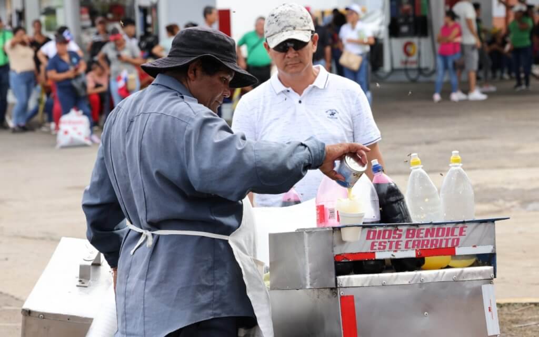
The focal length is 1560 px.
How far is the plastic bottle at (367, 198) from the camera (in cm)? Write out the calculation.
Edge pixels: (360, 177), (377, 222)
True size ≈ 18.7 cm
Size in the image = sqrt((377 - 360)^2 + (222 - 177)^2) = 48 px
Depth = focal length * true size / size in the image = 1560 * 18.7 / 48 = 607.8 cm
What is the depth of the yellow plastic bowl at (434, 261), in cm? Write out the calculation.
Edge pixels: (421, 269), (451, 256)
True size ≈ 11.8 cm
Size in the image = sqrt((451 - 421)^2 + (269 - 256)^2) = 33 px
Depth = focal length * true size / size in the image = 1560 * 11.8 / 33 = 557.8 cm
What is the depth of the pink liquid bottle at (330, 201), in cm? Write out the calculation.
Edge pixels: (331, 179), (318, 227)
True size ≈ 19.6 cm
Size in the image = sqrt((331 - 318)^2 + (227 - 179)^2) = 50 px
Depth = focal length * true size / size in the image = 1560 * 19.6 / 50 = 611.5 cm
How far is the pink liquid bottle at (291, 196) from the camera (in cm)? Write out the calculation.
Edge pixels: (280, 205), (301, 201)
True size ≈ 9.8 cm
Size in the image = sqrt((301 - 280)^2 + (205 - 201)^2) = 21 px
Depth = focal length * true size / size in the image = 1560 * 9.8 / 21 = 728.0 cm
